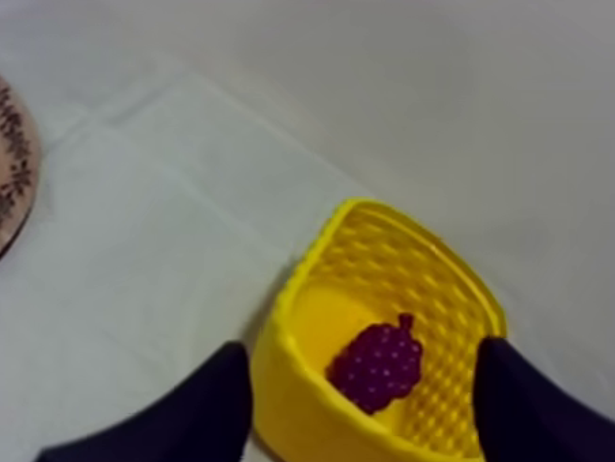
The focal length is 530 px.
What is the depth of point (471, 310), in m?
0.468
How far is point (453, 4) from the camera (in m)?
0.530
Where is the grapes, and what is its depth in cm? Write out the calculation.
Pixel: (380, 363)
Edges: (358, 336), (410, 390)
Span in the image = sqrt((410 - 358)^2 + (390 - 336)^2) = 75 px
Real span ≈ 6.0 cm
Depth = focal length * real span / span in the image = 530 * 6.0 / 75 = 42.4 cm
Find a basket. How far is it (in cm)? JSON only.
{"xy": [308, 416], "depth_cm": 29.0}
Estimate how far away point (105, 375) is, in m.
0.303
